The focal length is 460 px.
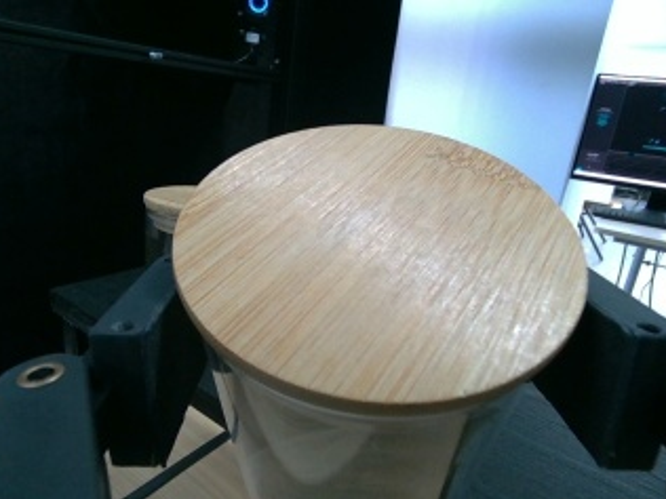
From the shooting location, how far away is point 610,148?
1589 mm

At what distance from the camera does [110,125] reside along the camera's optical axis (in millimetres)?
1186

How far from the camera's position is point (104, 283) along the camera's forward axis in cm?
34.0

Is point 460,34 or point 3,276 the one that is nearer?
point 3,276

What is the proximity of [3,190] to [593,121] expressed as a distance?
1775 millimetres

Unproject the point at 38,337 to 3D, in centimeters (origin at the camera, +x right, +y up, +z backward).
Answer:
(-78.7, -23.7, -119.8)

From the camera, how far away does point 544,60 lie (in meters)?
1.572

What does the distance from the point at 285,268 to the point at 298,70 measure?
1576 mm

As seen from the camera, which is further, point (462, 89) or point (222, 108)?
point (462, 89)

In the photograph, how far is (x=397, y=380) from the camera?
0.050m

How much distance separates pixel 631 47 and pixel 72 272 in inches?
92.06

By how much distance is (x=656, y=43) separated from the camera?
1.968 meters

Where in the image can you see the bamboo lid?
[378,262]

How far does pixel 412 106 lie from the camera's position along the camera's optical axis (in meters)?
1.818

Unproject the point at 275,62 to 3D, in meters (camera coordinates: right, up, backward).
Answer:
(-0.188, 0.605, -1.467)

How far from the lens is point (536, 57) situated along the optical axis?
62.29 inches

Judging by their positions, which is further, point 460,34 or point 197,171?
point 460,34

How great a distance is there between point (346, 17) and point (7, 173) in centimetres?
115.1
